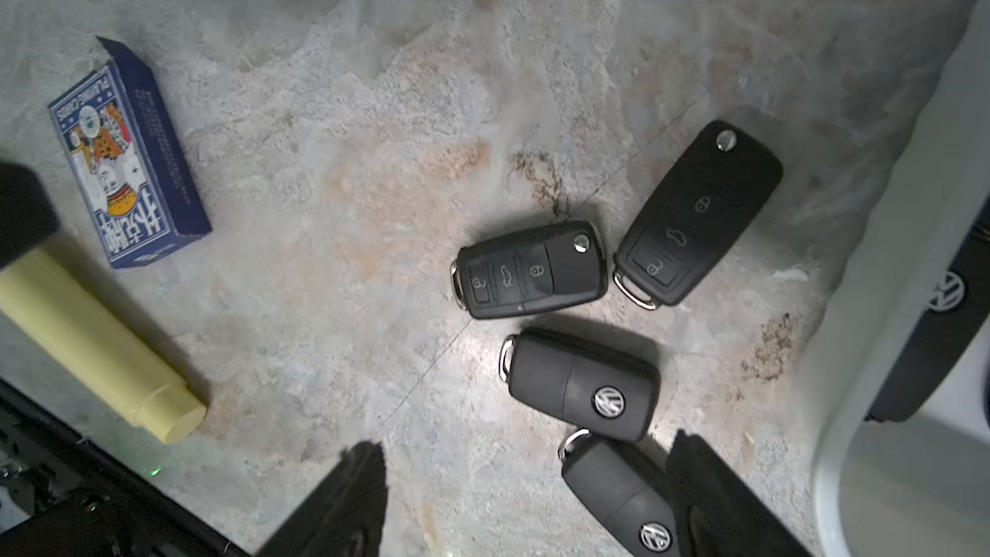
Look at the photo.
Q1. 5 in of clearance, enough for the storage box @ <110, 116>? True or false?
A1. true

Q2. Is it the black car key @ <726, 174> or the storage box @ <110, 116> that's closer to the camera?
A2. the black car key

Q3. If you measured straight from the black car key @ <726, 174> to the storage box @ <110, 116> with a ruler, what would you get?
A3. 31 cm

